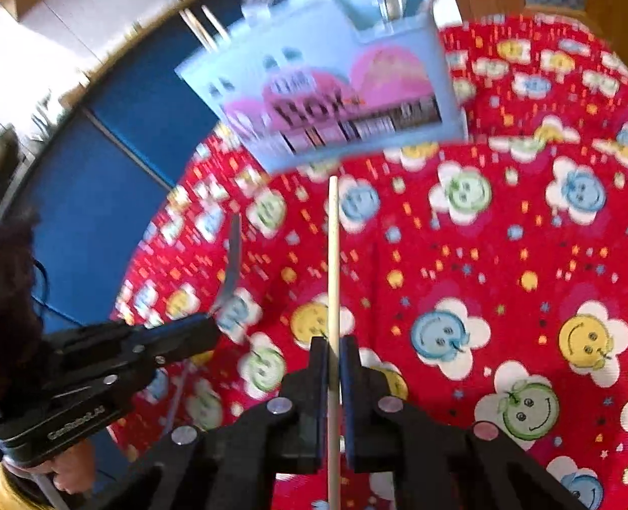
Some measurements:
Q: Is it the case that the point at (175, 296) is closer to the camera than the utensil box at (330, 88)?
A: Nope
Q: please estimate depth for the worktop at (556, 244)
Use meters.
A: 0.125
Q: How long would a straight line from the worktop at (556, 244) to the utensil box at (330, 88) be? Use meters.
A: 0.166
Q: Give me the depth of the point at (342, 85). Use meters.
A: 0.179
